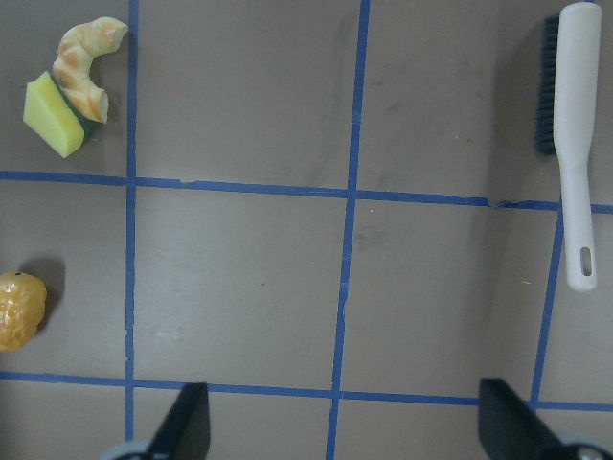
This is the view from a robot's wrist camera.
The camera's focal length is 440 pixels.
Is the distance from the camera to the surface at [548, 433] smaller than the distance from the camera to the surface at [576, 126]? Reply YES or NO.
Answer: YES
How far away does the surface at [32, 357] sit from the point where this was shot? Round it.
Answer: 53 cm
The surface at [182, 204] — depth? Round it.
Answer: 50 cm
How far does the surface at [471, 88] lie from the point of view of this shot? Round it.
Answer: 48 cm
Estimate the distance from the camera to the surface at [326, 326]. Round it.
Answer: 52 cm
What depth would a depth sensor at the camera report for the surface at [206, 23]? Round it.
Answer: 47 cm
